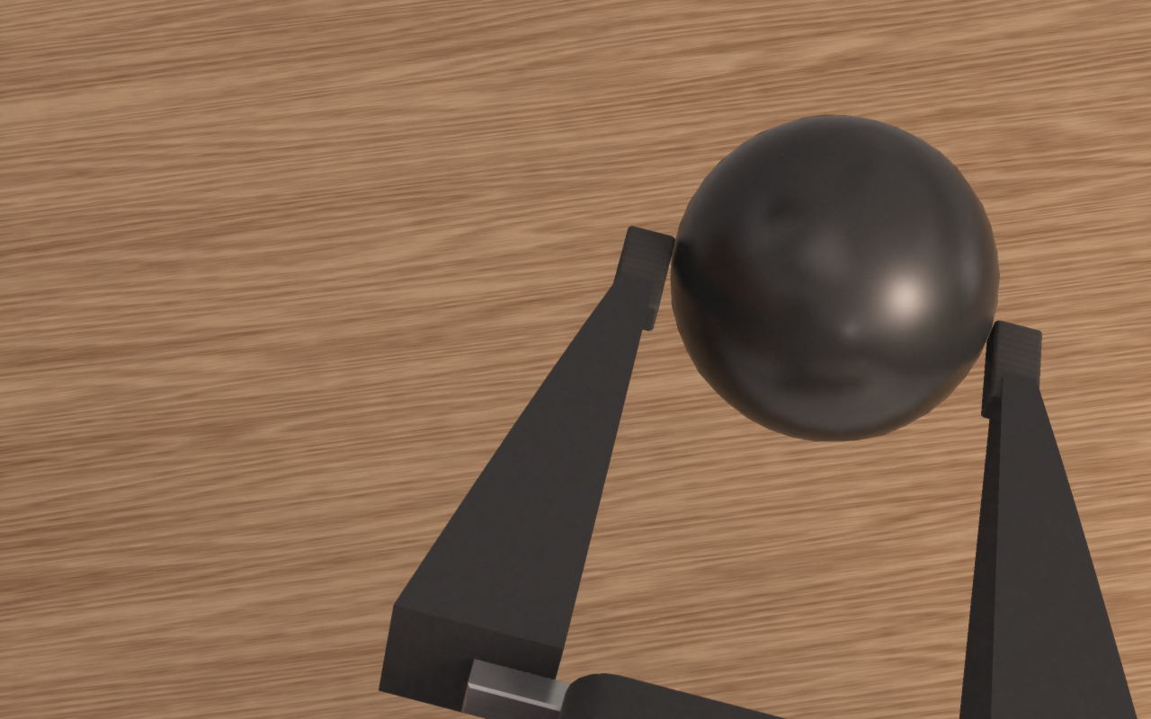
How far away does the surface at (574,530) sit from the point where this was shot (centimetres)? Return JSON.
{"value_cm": 37.3}
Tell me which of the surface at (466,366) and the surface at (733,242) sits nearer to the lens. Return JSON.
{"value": "surface at (733,242)"}
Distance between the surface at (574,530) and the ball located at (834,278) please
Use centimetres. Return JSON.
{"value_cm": 7.7}
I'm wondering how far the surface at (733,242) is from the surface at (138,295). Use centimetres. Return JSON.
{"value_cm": 194.6}
